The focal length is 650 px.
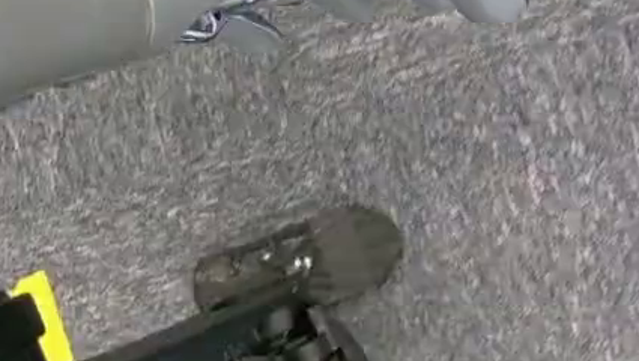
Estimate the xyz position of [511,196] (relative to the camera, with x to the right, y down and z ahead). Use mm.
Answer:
(168, 14, 551)

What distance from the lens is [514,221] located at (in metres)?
0.551

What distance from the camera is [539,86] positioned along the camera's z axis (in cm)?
54.2

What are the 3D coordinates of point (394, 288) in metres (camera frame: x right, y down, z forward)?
(0.067, 0.095, 0.571)

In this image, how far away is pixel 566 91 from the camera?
0.539m

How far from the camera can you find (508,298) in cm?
55.5

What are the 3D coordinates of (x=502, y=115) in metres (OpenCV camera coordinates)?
(0.159, -0.057, 0.548)

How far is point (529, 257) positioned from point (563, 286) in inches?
1.50

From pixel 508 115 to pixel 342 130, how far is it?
0.146m

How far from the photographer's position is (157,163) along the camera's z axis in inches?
23.44

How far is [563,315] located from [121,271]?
39.9cm

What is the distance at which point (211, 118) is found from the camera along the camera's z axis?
585 mm

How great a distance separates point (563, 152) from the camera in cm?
54.2

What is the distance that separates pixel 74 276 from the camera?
2.019 ft

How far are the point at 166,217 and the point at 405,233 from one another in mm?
217

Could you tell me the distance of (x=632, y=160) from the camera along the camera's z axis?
0.534 meters

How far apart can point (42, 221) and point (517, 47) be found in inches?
18.00

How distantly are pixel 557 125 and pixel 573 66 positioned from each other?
52 millimetres
